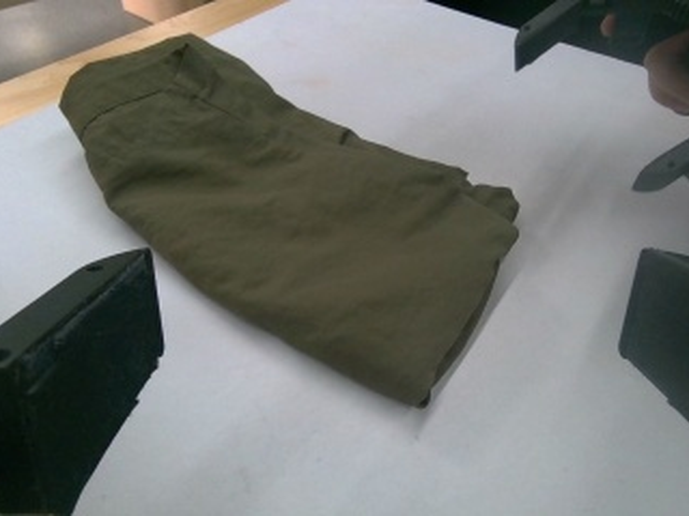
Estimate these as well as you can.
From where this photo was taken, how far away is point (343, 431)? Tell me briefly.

The estimated depth of point (343, 431) from the camera is 0.210 m.

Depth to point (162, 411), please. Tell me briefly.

In camera coordinates, point (162, 411) has a depth of 0.210 m.

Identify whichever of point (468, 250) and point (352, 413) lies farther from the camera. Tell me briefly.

Between point (468, 250) and point (352, 413), the object deeper in the scene is point (468, 250).

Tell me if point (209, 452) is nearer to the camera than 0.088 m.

no

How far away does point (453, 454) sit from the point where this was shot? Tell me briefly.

Point (453, 454) appears at a camera distance of 0.206 m.

